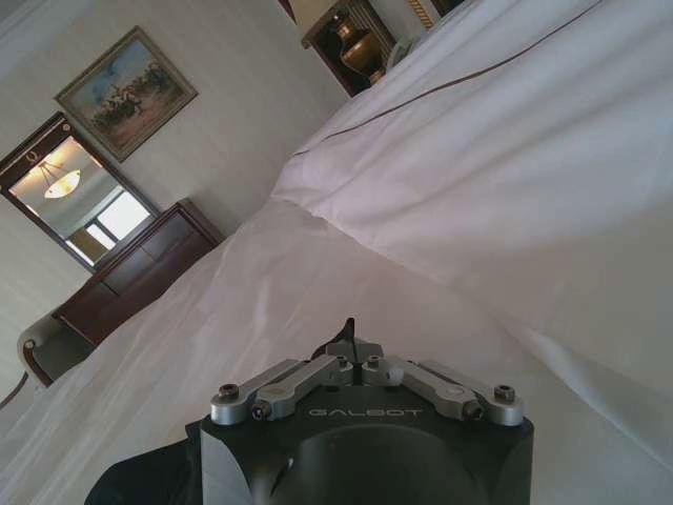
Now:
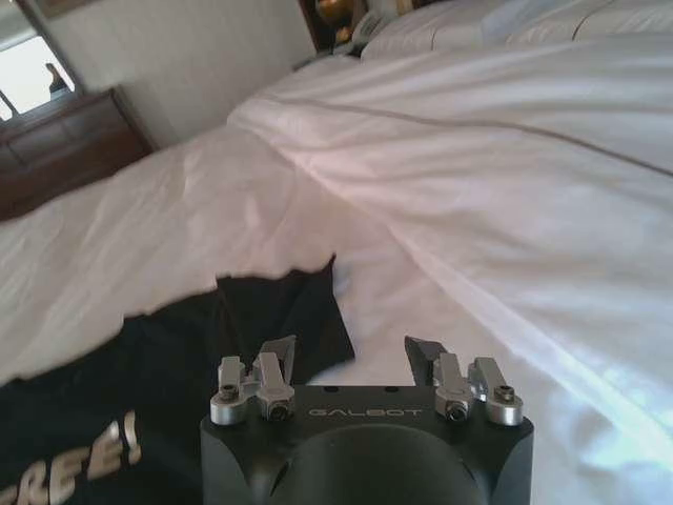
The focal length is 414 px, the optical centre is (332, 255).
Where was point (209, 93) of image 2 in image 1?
[269, 179]
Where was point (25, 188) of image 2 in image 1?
[123, 316]
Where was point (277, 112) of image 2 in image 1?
[300, 165]
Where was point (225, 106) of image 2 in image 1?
hidden
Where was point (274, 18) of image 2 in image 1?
[312, 91]
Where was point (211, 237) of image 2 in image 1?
[212, 358]
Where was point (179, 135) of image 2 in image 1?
hidden
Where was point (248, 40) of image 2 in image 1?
[293, 119]
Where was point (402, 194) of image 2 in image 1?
[477, 210]
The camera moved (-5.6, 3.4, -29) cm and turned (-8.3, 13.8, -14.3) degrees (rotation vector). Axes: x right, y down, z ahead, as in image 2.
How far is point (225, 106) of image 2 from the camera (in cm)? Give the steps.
Match in image 1: hidden, so can't triangulate
Depth ≈ 337.0 cm
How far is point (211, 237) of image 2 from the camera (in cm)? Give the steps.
Match in image 1: (212, 358)
Lens distortion: small
Corrected for the turn = (212, 358) rotated by (8.3, -13.8, 14.3) degrees = (81, 256)
Parallax in x = 81 − 211 = -130 px
Pixels from centre = 81 − 332 = -251 px
Depth = (focal length × move right − pixels from centre × move ahead) ÷ parallax = (414 × (-5.6) − (-251) × (-29)) ÷ (-130) = (-2318.4 − 7279) ÷ (-130) = -9597.4 ÷ (-130) = 73.8 cm
